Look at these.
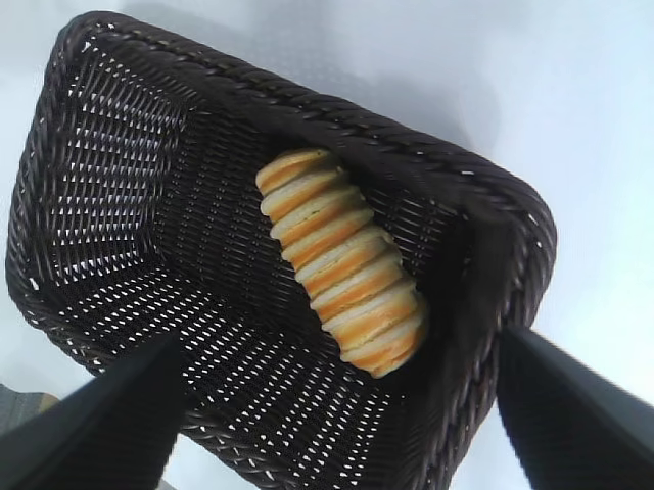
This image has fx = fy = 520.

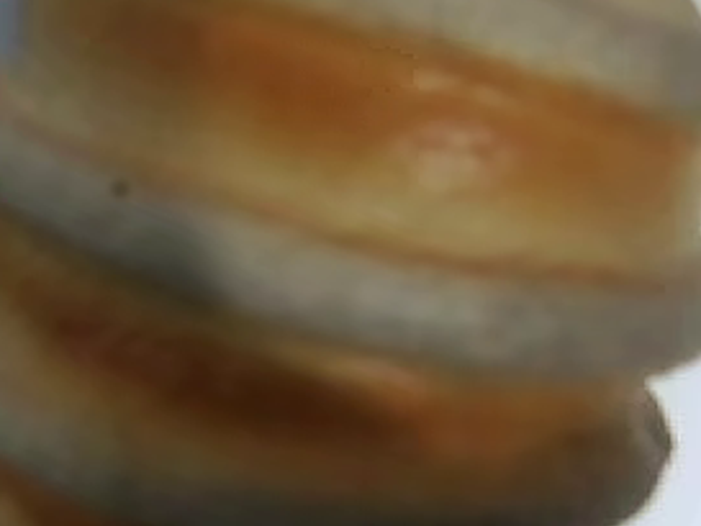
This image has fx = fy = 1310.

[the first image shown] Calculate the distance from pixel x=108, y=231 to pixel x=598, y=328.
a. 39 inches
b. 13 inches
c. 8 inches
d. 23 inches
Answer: b. 13 inches
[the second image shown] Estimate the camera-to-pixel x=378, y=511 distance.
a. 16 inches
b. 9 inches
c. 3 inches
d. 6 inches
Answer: c. 3 inches
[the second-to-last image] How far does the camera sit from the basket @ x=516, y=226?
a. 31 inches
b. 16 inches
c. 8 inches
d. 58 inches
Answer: c. 8 inches
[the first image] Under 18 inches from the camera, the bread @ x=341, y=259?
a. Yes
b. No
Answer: a. Yes
